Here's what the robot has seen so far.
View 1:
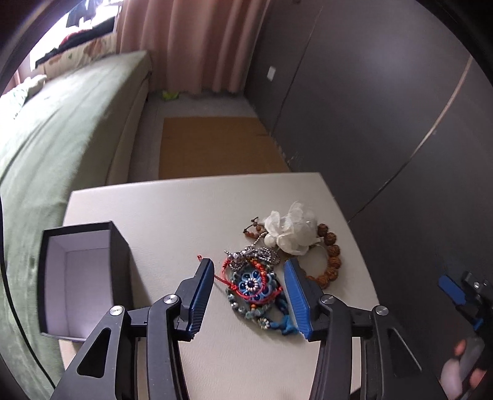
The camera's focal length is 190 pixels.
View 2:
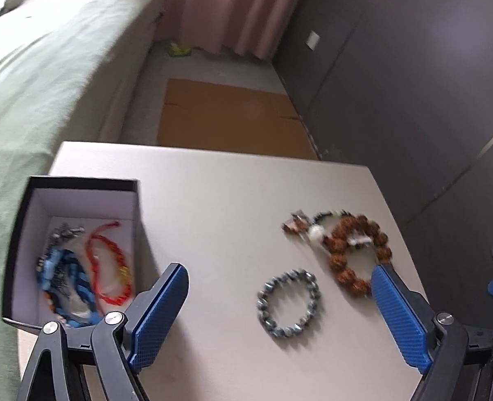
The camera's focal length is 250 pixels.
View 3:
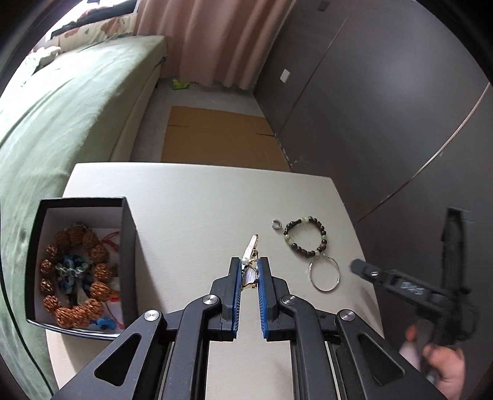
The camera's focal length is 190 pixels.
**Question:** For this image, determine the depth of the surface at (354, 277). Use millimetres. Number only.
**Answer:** 237

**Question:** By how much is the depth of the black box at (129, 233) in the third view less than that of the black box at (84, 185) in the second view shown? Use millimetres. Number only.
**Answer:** 25

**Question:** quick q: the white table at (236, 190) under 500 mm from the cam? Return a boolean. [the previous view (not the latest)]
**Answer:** true

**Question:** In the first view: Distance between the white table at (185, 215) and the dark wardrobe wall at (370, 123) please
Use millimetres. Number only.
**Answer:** 631

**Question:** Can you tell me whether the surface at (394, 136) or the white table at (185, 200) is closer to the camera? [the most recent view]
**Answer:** white table at (185, 200)

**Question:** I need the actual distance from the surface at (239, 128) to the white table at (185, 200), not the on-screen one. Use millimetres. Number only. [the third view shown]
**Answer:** 1004

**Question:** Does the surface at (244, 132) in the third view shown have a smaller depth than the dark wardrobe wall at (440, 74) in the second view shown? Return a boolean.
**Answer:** false

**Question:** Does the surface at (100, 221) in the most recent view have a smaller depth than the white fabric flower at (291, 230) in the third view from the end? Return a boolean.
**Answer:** true

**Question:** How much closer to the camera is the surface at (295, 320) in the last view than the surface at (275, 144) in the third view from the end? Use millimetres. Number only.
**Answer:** 1040

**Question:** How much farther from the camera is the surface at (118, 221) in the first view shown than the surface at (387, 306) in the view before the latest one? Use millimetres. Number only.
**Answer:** 123

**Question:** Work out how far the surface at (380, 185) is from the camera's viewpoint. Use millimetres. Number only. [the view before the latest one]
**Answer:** 726

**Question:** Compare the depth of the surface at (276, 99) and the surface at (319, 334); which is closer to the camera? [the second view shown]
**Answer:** surface at (319, 334)

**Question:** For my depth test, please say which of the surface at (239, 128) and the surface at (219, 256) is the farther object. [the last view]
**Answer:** surface at (239, 128)

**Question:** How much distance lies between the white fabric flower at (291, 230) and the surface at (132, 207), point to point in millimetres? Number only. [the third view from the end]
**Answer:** 204

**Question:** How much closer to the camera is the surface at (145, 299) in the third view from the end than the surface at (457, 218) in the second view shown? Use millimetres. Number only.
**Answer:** 292

